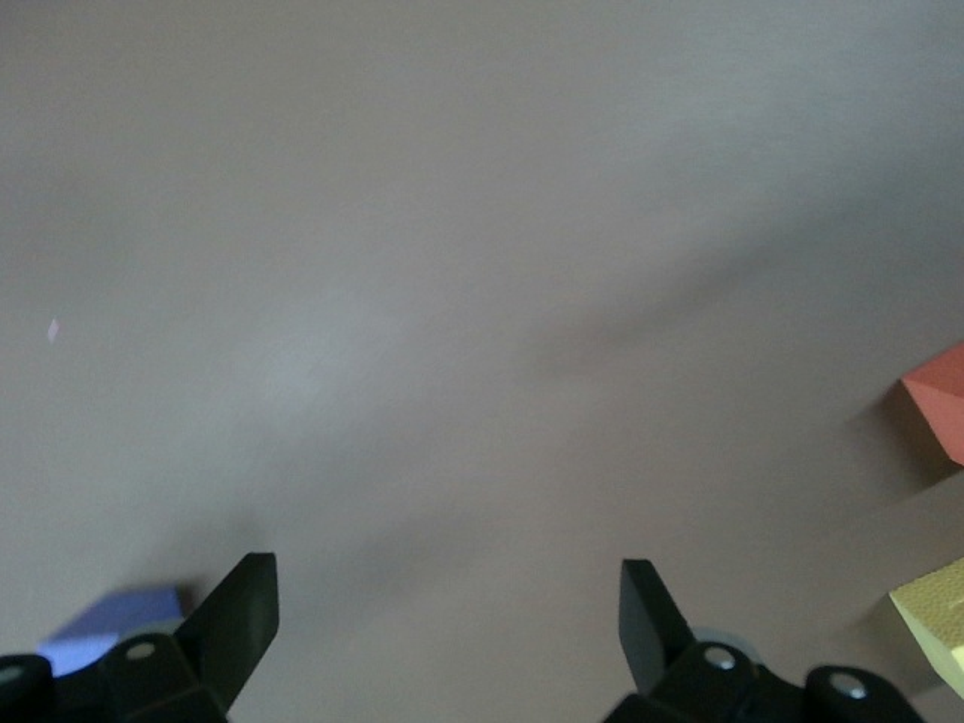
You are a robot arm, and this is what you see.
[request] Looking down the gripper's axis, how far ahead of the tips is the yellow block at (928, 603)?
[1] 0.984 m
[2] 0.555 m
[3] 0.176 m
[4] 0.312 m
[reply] [3] 0.176 m
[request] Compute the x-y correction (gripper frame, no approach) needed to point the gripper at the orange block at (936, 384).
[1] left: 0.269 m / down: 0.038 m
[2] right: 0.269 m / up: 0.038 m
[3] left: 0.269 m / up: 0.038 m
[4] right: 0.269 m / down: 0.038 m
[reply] [2] right: 0.269 m / up: 0.038 m
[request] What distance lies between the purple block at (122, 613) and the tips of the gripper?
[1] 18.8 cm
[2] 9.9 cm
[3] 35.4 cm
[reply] [3] 35.4 cm
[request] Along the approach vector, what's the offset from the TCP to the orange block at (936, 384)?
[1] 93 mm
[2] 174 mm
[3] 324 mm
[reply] [2] 174 mm
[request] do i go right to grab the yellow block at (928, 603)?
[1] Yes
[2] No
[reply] [1] Yes
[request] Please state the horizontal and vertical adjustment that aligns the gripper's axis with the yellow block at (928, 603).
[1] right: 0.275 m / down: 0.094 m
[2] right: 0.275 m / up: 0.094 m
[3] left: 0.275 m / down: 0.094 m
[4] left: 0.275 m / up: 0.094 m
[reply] [1] right: 0.275 m / down: 0.094 m
